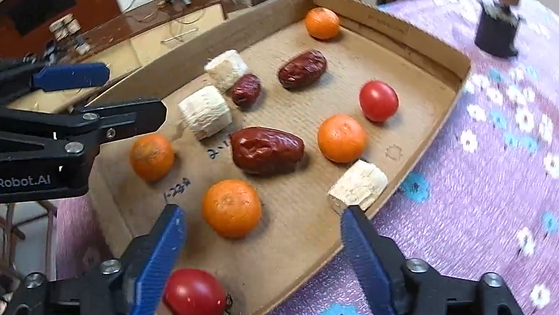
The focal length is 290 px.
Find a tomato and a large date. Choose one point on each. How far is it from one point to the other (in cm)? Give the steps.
Tomato: at (194, 295), depth ~ 12.3 cm
Large date: at (266, 150), depth ~ 17.5 cm
Offset in the image plane ~ 7.8 cm
Depth offset = 17.5 - 12.3 = 5.2 cm
Straight-line distance = sqrt(offset in the image plane**2 + depth offset**2) = sqrt(7.8**2 + 5.2**2) = 9.4 cm
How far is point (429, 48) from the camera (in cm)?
23.2
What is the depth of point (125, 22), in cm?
160.8
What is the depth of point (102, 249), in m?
0.167
